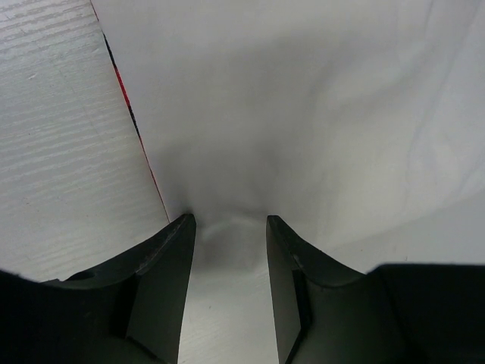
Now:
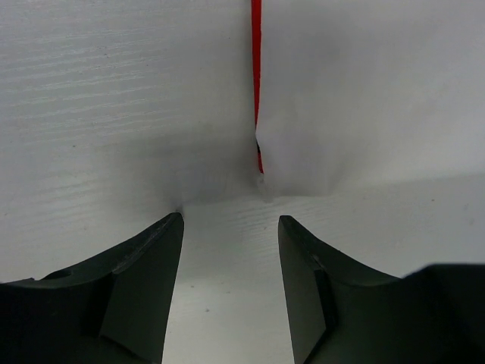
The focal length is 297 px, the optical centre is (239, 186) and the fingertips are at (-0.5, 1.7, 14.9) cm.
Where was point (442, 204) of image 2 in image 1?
[372, 251]
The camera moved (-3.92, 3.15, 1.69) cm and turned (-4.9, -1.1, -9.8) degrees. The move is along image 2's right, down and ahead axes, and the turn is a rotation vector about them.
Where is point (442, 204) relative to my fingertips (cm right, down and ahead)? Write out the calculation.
In image 1: (372, 251)
Lens distortion: small
Corrected for the turn = (372, 251) rotated by (4.9, 1.1, 9.8) degrees = (366, 247)
Disparity in x = 366 − 442 = -76 px
Pixels from centre = 366 − 239 = 127 px
Depth = (focal length × move right − pixels from centre × move ahead) ÷ disparity = (297 × (-3.92) − 127 × 1.69) ÷ (-76) = (-1164.24 − 214.63) ÷ (-76) = -1378.87 ÷ (-76) = 18.1 cm
Right of the camera ≈ 12.5 cm
Down from the camera ≈ 1.1 cm
From the fingertips = (right, down, depth) − fingertips = (12.5, 1.1, 18.1) − (-0.5, 1.7, 14.9) = (13.0, -0.6, 3.2) cm
Between the fingers? no
